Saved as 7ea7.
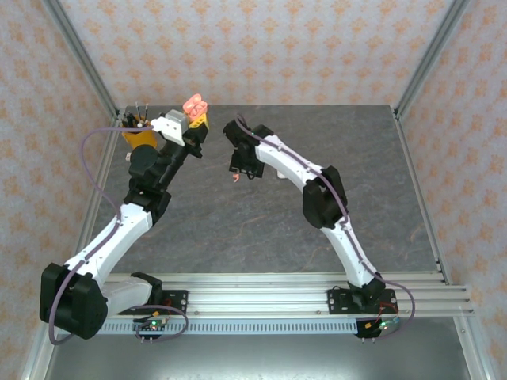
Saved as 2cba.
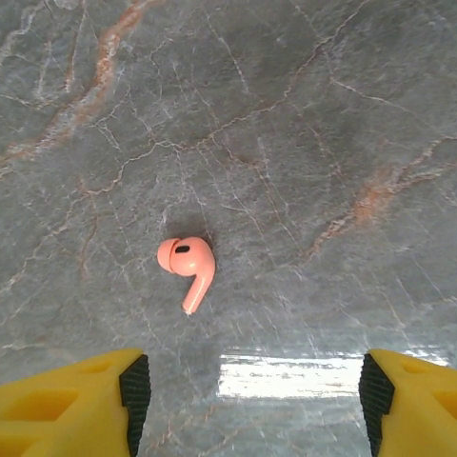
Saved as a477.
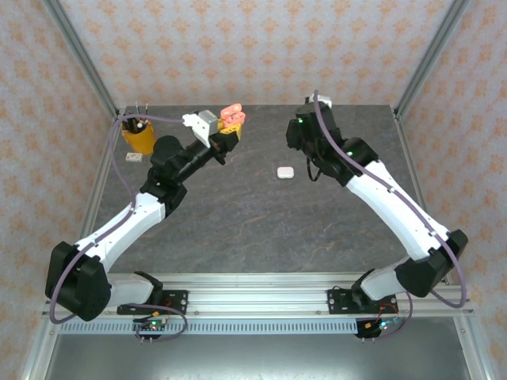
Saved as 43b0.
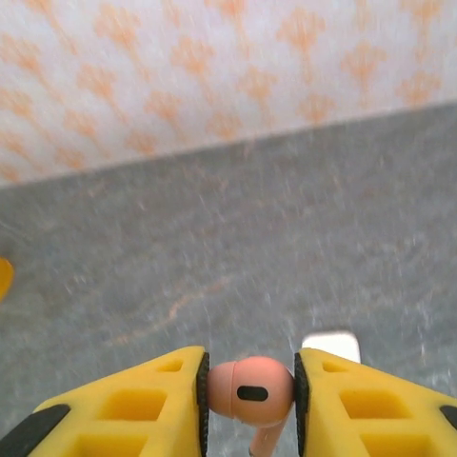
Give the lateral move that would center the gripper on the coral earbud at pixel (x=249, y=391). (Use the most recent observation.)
Best guess: 0.1 cm to the left.
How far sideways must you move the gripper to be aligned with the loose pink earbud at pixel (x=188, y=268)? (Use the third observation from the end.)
Looks like 2.5 cm to the left.
